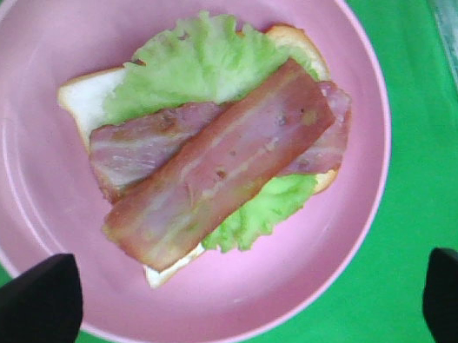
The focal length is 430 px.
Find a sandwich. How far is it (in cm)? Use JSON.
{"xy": [215, 133], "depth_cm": 20.7}
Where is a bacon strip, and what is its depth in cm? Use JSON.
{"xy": [166, 214], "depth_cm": 20.7}
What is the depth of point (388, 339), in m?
0.30
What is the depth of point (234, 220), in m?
0.23
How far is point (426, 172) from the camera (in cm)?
28.9
